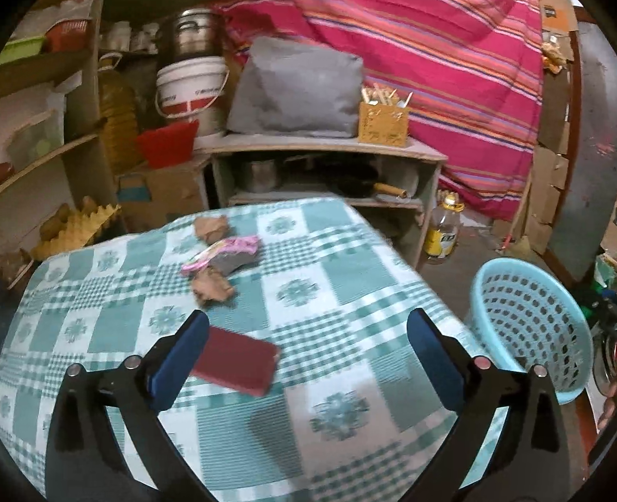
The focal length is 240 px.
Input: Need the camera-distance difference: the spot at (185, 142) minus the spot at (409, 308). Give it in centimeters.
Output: approx. 39.7cm
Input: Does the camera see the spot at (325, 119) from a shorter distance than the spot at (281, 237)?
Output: no
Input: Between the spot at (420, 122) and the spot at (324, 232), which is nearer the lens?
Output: the spot at (324, 232)
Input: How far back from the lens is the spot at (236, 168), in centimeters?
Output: approx. 82.3cm
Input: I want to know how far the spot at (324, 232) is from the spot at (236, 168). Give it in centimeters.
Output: approx. 59.3cm
